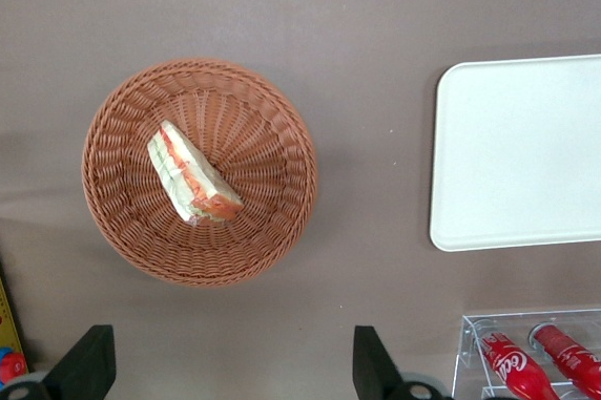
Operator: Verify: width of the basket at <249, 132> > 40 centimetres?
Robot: no
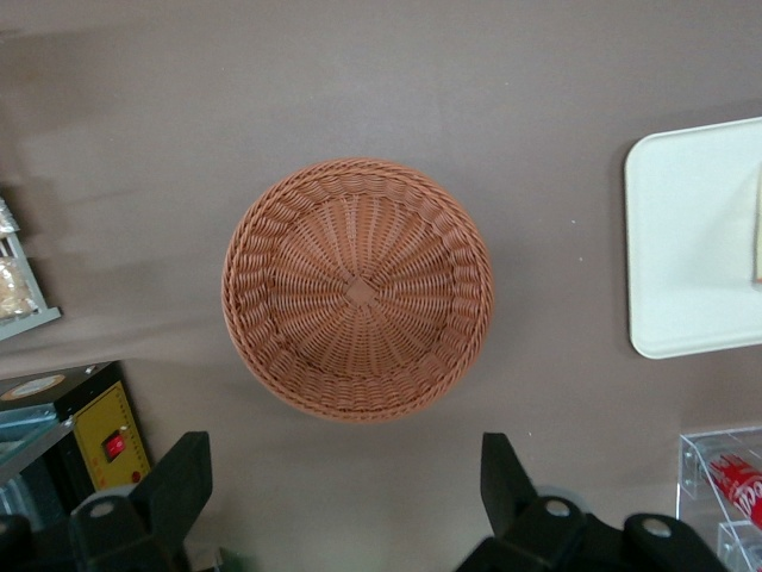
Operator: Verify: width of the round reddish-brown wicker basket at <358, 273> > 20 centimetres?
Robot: yes
